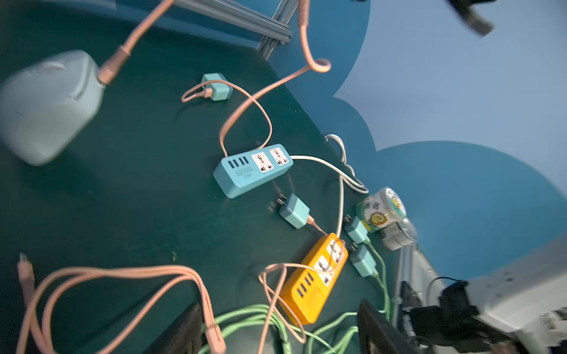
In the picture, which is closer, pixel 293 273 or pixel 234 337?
pixel 234 337

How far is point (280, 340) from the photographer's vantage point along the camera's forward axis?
243 millimetres

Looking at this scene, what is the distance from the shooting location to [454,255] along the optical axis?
61.5 cm

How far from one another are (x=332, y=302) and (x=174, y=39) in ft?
1.762

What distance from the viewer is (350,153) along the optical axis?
630mm

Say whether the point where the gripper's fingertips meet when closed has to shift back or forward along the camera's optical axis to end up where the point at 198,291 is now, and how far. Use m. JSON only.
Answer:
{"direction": "forward", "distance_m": 0.119}

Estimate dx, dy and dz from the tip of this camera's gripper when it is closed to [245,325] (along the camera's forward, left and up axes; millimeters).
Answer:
(129, 39, -90)

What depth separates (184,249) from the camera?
22.5 centimetres

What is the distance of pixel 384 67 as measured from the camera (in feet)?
1.654

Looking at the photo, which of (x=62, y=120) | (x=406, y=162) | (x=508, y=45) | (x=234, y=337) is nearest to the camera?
(x=62, y=120)

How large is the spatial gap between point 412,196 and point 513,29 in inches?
15.02

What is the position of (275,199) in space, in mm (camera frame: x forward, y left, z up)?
(350, 8, -13)

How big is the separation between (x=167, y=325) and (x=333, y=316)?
236mm

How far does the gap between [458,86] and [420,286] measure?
0.476 meters

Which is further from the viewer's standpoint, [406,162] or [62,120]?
[406,162]

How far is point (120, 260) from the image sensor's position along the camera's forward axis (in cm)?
18.7

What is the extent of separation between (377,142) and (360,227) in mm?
278

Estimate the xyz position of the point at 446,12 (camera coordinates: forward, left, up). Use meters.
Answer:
(0.421, -0.352, 0.357)

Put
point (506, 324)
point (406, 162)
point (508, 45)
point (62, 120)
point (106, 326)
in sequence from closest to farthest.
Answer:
1. point (62, 120)
2. point (106, 326)
3. point (506, 324)
4. point (508, 45)
5. point (406, 162)

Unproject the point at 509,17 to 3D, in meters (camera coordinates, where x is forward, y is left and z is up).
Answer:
(0.387, -0.446, 0.319)

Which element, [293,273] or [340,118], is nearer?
[293,273]

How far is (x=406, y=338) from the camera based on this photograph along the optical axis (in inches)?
14.97

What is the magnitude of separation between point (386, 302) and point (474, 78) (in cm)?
49.6

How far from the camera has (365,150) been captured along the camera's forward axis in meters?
0.608

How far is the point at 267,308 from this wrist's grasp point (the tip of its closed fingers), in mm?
176

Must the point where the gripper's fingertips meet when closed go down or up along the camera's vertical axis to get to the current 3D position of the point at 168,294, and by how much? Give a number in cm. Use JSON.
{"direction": "down", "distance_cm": 4.5}

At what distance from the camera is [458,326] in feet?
1.078
